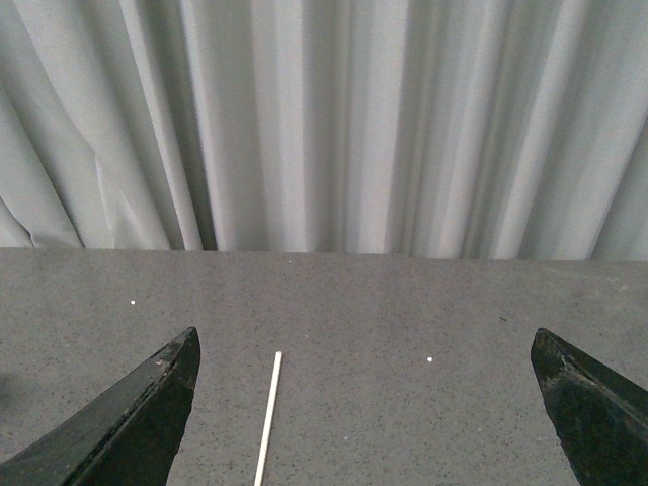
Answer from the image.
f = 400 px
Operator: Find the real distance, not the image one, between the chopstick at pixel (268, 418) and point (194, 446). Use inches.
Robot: 2.9
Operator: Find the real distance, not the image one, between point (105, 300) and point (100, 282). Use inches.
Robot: 1.9
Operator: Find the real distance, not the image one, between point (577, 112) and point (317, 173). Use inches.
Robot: 15.8
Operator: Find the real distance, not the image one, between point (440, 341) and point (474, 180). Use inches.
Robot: 10.5
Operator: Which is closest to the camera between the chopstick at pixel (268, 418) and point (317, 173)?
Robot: chopstick at pixel (268, 418)
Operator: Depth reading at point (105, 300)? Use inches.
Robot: 22.5
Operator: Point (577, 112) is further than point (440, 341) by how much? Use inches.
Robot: 3.7
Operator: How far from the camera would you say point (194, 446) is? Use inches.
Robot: 15.1
